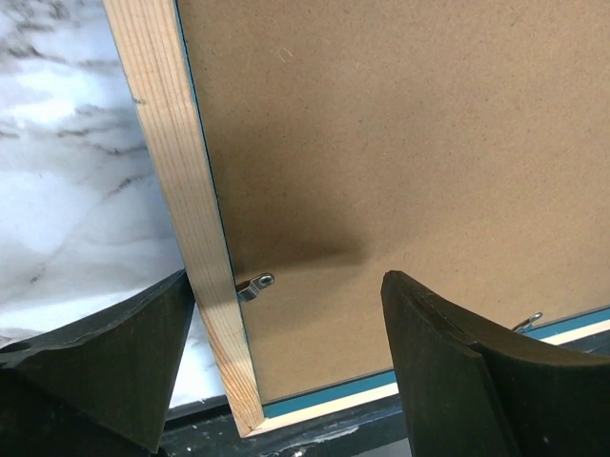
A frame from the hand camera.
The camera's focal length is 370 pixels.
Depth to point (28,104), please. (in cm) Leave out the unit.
10.1
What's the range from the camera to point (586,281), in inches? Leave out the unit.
9.1
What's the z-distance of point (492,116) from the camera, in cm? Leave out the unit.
14.3
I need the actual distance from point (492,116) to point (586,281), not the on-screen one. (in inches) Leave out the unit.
6.1
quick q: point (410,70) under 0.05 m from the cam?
No.
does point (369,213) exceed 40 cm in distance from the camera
No.
